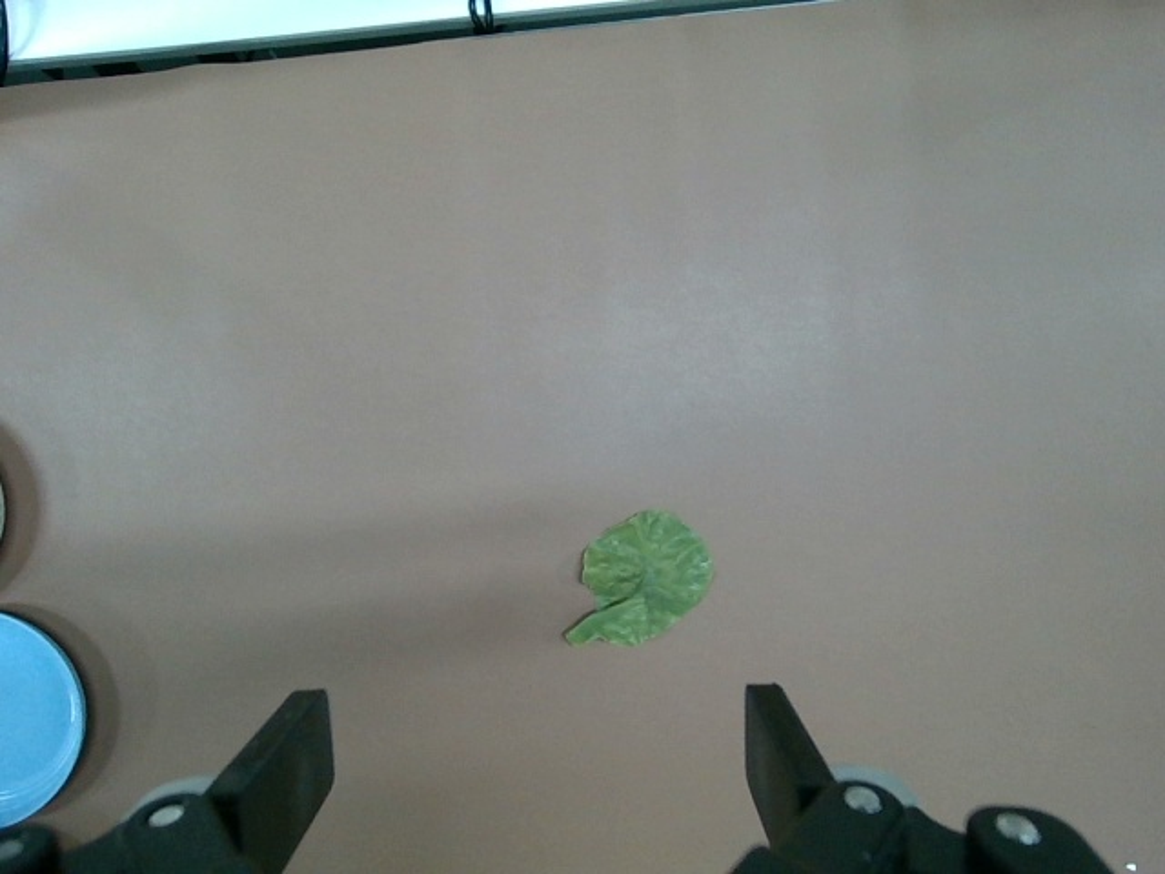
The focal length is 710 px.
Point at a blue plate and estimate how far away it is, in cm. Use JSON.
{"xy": [42, 696], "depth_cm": 62.4}
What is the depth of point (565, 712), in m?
0.63
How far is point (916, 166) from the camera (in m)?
0.61
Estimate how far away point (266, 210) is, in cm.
62.2
